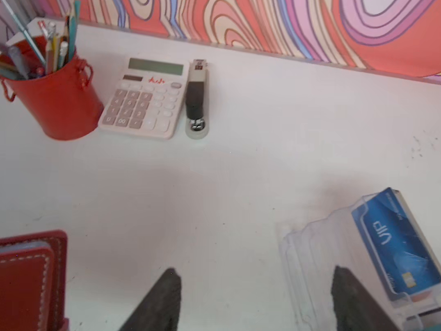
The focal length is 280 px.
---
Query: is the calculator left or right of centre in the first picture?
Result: Left
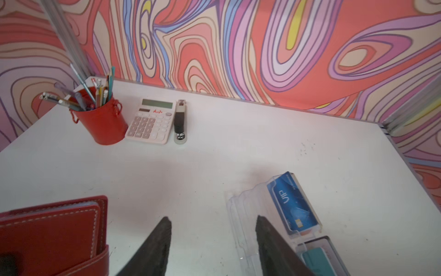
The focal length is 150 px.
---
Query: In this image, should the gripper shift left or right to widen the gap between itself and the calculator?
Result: Right
